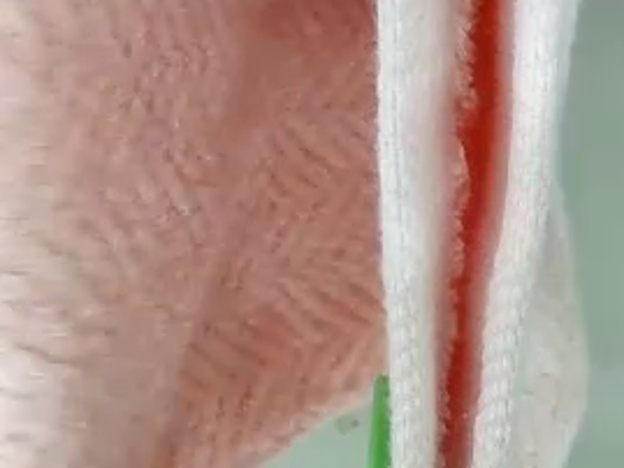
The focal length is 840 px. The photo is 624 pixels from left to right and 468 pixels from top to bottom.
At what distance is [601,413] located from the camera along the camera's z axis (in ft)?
1.705

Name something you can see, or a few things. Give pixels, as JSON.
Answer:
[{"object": "towel", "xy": [163, 96]}]

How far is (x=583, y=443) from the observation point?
1.739 ft

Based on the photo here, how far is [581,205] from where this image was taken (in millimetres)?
496

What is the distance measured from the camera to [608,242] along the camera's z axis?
1.618 feet
